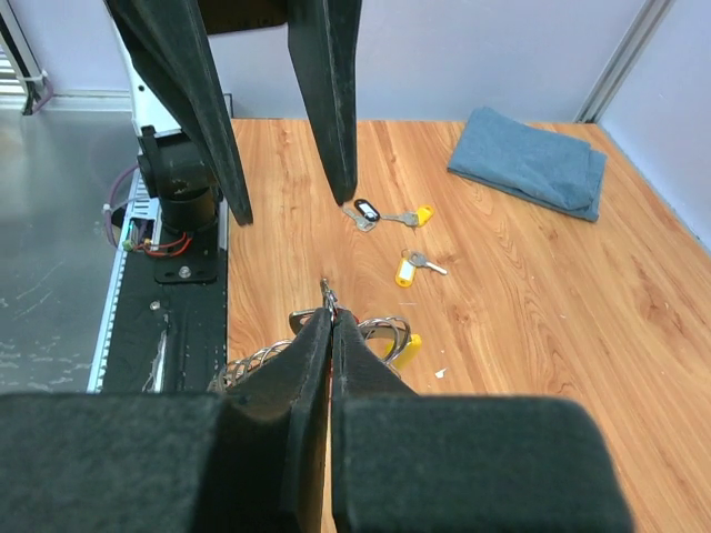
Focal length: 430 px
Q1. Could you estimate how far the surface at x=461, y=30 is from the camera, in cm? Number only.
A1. 73.0

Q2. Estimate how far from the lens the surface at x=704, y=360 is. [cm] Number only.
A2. 53.0

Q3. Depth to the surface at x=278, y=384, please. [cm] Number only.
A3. 8.3

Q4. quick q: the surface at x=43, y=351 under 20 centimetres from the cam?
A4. no

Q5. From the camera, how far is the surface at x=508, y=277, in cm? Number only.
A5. 57.5

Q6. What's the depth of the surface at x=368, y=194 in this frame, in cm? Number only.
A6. 64.3

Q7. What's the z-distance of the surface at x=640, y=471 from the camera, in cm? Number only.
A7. 43.3

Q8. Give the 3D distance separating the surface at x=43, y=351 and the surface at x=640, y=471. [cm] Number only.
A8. 61.5

